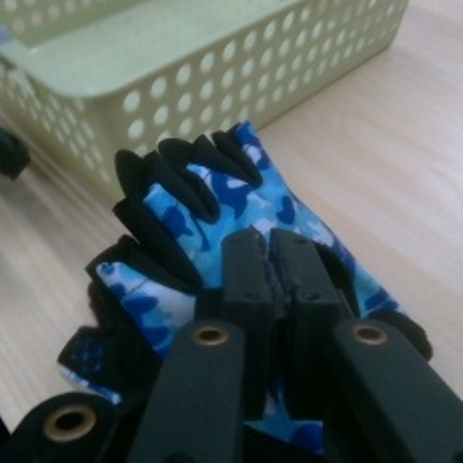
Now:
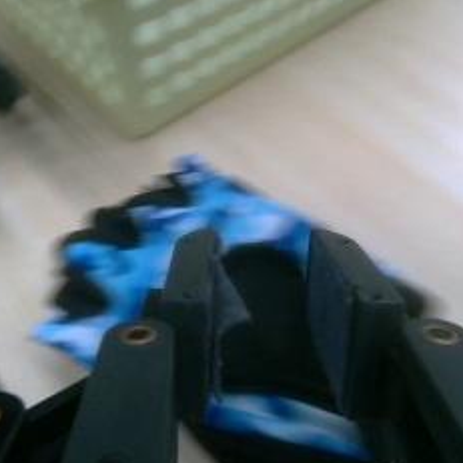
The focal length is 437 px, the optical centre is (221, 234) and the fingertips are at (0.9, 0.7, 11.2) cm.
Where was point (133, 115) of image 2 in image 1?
[120, 191]
